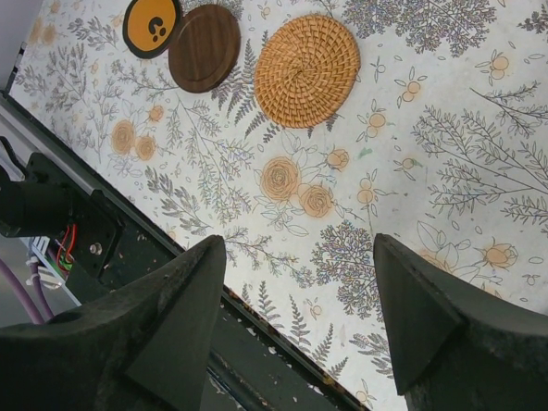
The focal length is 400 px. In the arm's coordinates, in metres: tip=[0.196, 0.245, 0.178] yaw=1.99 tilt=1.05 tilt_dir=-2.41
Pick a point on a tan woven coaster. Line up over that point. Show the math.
Tan woven coaster: at (309, 59)
Where the gripper would land: (409, 236)
Error right in the picture ≈ -0.077 m
Error up in the picture ≈ 0.151 m
Picture right, in the arm's axes = (cos(yaw), sin(yaw)) = (cos(1.99), sin(1.99)) = (-0.407, 0.913)
Picture up, in the arm's axes = (-sin(yaw), cos(yaw)) = (-0.913, -0.407)
Move = error right × picture right + error up × picture up = -0.077 × (-0.407, 0.913) + 0.151 × (-0.913, -0.407) = (-0.107, -0.132) m
Target = tip + move = (0.196, 0.245) + (-0.107, -0.132) = (0.089, 0.113) m
Distance to move = √((-0.107)² + (-0.132)²) = 0.170 m
Already lined up (within 0.02 m)? 0.170 ≥ 0.02, so no
